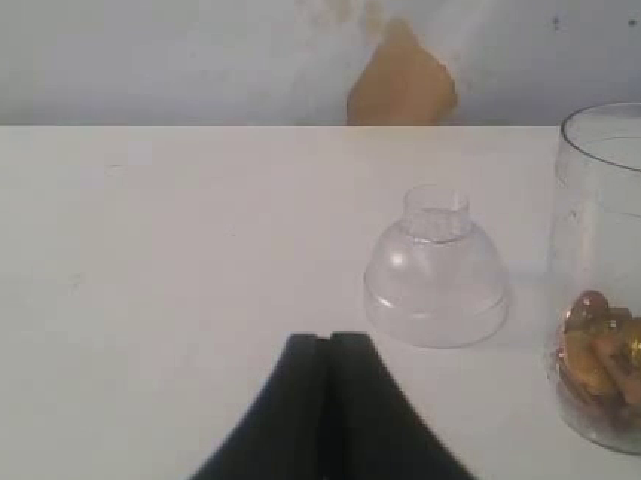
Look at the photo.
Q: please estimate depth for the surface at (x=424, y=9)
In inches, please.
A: Approximately 22.0 inches
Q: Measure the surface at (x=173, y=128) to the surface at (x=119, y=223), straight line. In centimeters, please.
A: Approximately 16.0 centimeters
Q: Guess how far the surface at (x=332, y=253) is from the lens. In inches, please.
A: Approximately 17.0 inches
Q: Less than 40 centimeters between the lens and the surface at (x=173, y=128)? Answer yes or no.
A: No
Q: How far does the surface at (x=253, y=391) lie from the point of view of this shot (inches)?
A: Approximately 13.3 inches
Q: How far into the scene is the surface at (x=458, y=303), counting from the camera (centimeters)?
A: Approximately 35.5 centimeters
